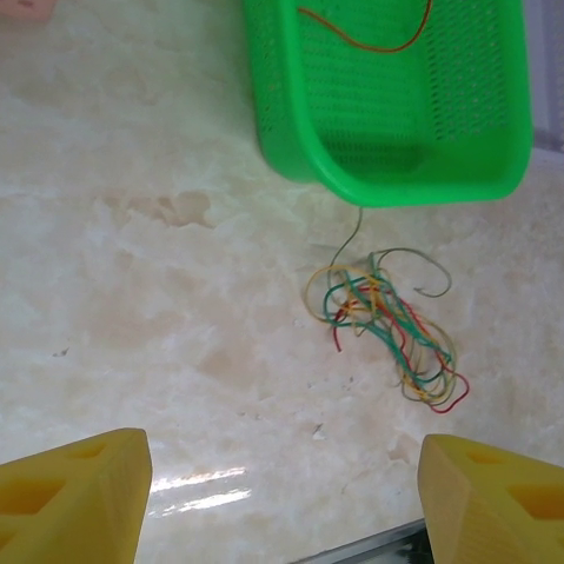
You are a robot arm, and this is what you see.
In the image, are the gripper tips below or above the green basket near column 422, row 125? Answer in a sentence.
In the image, the gripper tips are below the green basket near column 422, row 125.
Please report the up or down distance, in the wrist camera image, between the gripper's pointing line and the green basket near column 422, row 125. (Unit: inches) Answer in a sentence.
You need 0.5 inches up.
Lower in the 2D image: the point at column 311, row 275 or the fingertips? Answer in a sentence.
In the 2D image, the fingertips appear lower than the point at column 311, row 275.
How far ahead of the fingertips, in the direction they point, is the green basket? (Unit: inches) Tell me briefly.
Approx. 16.6 inches.
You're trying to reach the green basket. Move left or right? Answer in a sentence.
I'd say right.
